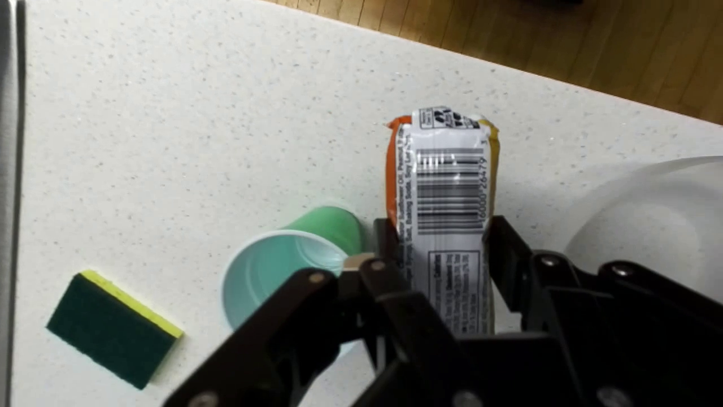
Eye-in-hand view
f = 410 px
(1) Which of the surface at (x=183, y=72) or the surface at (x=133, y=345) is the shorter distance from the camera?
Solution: Of the surface at (x=183, y=72) and the surface at (x=133, y=345), the one in front from the camera's view is the surface at (x=183, y=72).
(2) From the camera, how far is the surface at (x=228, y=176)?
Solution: The surface at (x=228, y=176) sits 14.0 inches from the camera.
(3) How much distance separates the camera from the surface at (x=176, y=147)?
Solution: The image puts the surface at (x=176, y=147) at a depth of 13.9 inches.
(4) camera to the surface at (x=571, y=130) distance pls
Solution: The image puts the surface at (x=571, y=130) at a depth of 12.4 inches.
